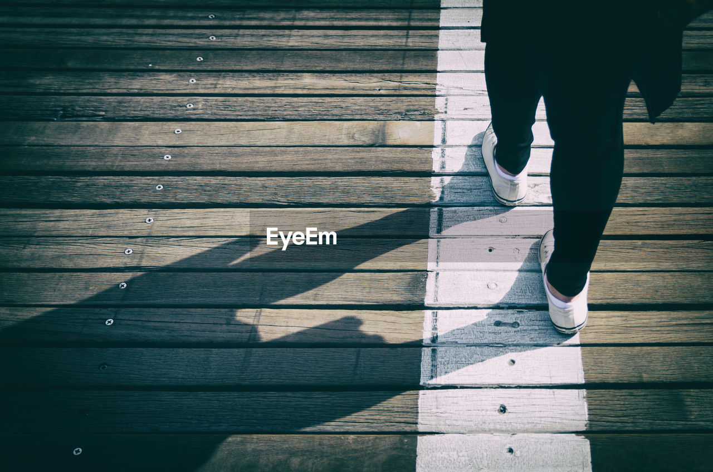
* **the point at (691, 391) distance from lens:** 98.7 cm.
* **distance camera to the white sneaker at (570, 309):** 101.8 cm.
* **line length the white painted stripe at (498, 401) to the black pants at (572, 136):** 55.7 cm.
